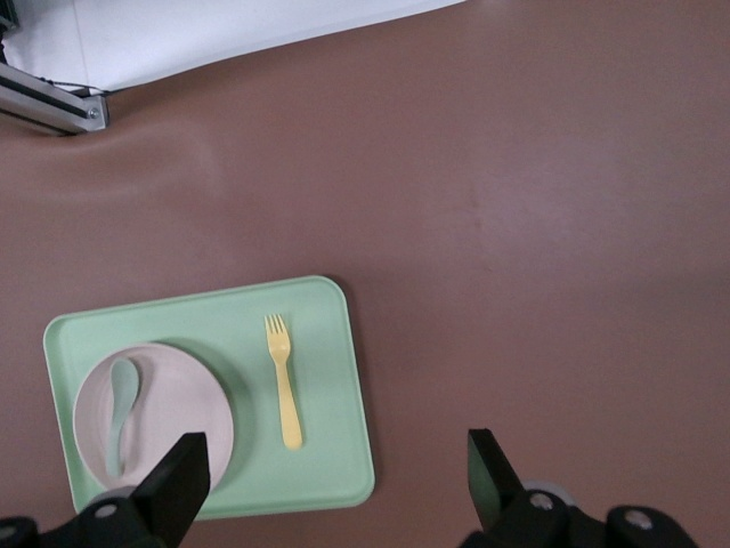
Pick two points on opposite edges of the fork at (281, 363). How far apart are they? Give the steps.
Actual size ≈ 15.9 cm
Edge pixels: (274, 315), (295, 448)
Size in pixels = sqrt((295 - 274)^2 + (448 - 315)^2) = 135 px
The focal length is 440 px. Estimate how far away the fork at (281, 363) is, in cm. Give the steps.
Distance = focal length * actual size / size in pixels = 440 * 15.9 / 135 = 51.8 cm
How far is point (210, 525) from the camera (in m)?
0.542
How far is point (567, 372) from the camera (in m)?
0.479
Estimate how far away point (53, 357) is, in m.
0.543
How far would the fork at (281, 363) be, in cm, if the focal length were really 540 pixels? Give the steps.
Distance = focal length * actual size / size in pixels = 540 * 15.9 / 135 = 63.6 cm
